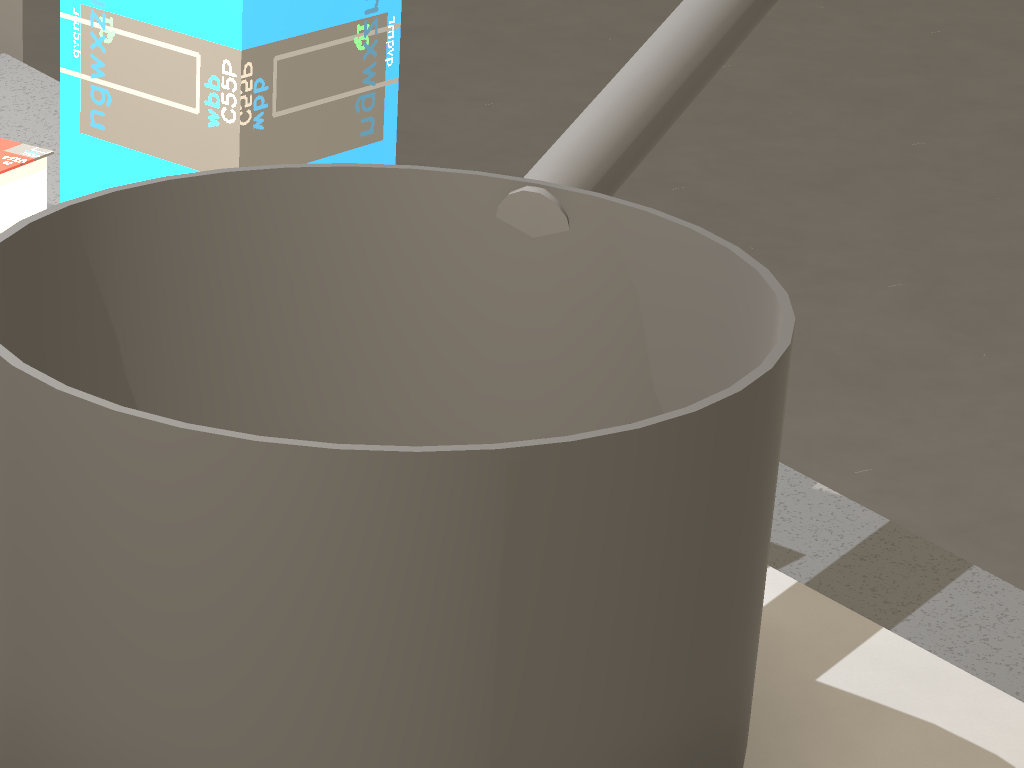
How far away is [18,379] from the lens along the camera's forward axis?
0.759m

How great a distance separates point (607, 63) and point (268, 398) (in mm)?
2996

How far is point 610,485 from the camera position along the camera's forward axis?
29.31 inches

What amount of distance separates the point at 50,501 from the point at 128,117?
0.776 feet

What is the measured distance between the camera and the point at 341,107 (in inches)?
38.49

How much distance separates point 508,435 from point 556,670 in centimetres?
17.7

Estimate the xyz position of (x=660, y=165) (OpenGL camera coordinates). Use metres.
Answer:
(0.155, 0.228, -3.542)

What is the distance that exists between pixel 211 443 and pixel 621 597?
0.328ft

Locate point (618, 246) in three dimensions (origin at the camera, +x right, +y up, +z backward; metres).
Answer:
(0.028, 0.036, -0.892)

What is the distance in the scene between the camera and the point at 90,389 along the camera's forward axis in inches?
34.94

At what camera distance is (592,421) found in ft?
2.990

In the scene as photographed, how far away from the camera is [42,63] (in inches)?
148.77

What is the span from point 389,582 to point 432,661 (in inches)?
0.86

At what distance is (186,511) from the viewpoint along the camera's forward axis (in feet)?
2.420

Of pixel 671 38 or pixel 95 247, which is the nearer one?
pixel 95 247

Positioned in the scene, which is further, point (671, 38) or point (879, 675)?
point (671, 38)

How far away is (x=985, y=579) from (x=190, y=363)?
0.768 feet

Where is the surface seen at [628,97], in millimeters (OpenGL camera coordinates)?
(32, 80, -945)

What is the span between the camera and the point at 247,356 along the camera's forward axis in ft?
3.007

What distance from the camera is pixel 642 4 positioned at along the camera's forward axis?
163.02 inches
